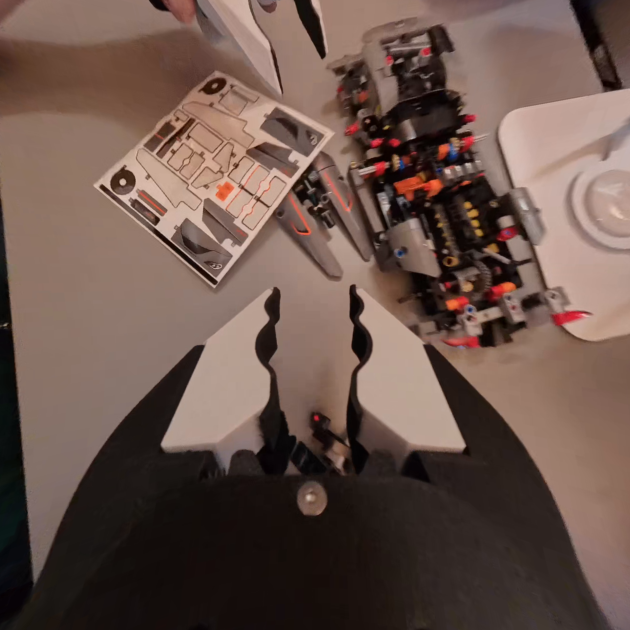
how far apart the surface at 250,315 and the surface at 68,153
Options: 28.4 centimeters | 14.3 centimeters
28.4 centimeters
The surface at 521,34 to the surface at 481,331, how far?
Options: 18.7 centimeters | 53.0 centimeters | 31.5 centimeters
31.5 centimeters
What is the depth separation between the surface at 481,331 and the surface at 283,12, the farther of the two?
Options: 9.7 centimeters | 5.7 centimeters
5.7 centimeters
